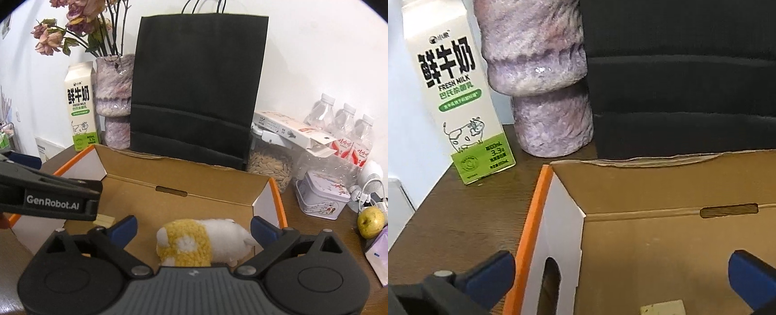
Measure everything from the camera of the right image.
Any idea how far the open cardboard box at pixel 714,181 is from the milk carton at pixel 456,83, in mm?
About 283 mm, straight-line.
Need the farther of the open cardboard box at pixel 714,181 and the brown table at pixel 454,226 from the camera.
It's the brown table.
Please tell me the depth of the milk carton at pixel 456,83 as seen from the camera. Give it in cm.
Its depth is about 34.4 cm.
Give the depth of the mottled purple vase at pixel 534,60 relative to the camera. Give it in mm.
338 mm from the camera.
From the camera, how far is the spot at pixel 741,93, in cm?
The spot at pixel 741,93 sits about 30.6 cm away.
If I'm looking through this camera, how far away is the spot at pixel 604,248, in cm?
Around 28.9 cm.
